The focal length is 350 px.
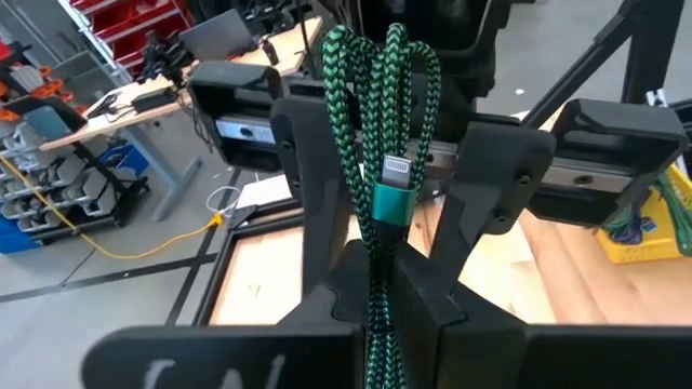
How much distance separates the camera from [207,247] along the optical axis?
7.286ft

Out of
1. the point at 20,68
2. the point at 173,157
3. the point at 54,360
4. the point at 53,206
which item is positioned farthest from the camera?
the point at 173,157

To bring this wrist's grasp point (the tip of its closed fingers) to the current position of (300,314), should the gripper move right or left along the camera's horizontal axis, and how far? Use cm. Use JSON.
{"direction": "left", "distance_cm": 1.9}

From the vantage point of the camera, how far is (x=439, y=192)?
0.617 meters

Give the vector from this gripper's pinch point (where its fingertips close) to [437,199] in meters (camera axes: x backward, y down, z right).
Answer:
(-0.512, -0.016, 0.147)

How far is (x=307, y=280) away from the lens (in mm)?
112

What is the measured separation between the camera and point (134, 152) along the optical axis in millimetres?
3126

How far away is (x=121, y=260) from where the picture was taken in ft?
8.035

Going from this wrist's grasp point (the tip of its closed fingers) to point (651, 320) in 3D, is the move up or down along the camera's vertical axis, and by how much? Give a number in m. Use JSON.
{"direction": "down", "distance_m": 0.117}

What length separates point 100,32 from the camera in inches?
164.12

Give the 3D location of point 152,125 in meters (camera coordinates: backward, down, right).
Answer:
(-4.218, -0.871, -2.378)

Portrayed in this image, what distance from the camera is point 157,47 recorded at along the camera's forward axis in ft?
6.352

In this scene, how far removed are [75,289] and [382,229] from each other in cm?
304.6

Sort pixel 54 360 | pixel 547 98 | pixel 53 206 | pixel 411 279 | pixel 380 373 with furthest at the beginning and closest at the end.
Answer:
pixel 53 206 > pixel 54 360 > pixel 547 98 > pixel 380 373 > pixel 411 279

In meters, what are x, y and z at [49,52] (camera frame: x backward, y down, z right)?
(-4.077, -1.710, -3.528)

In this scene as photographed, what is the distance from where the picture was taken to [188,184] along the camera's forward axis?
9.596 feet

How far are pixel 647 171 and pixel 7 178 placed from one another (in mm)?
3484

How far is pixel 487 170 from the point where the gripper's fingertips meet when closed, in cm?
4.6

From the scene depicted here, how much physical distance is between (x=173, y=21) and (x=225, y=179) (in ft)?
8.771

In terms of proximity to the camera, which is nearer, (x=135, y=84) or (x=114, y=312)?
(x=114, y=312)

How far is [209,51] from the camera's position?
206.6 centimetres

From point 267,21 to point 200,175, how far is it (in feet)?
4.829

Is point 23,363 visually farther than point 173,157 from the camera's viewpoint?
No

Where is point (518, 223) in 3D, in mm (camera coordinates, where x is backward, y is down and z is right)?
(-530, 39, 258)

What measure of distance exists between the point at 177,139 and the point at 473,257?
3.745 meters

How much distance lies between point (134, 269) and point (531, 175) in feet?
8.890
